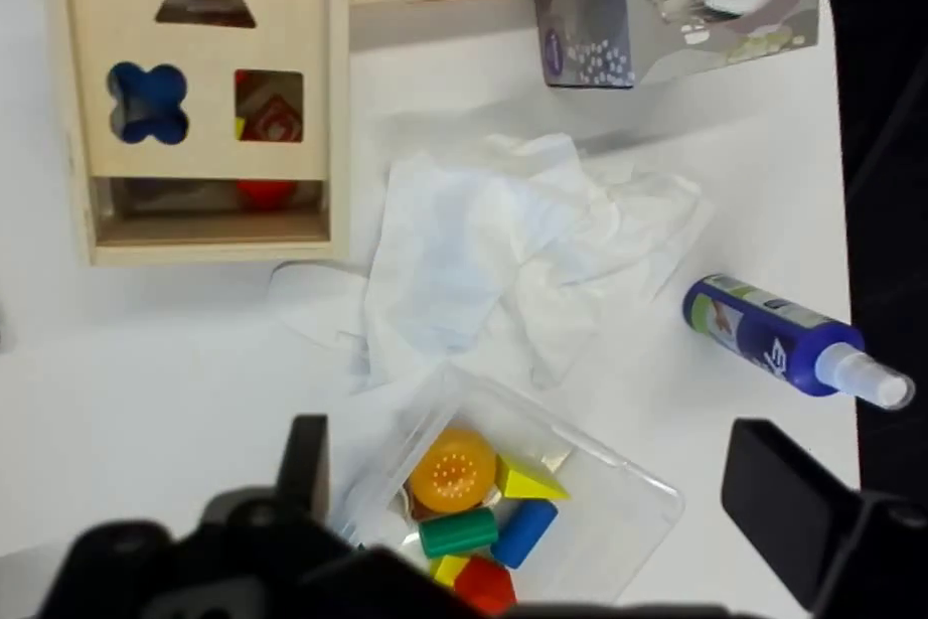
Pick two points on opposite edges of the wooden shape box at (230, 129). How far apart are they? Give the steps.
Physical size ≈ 13.4 cm
Edges: (71, 129), (347, 129)
Size in the image = 347 - 71 = 276 px
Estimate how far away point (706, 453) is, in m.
0.655
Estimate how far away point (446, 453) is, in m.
0.580
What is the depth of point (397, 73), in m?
0.501
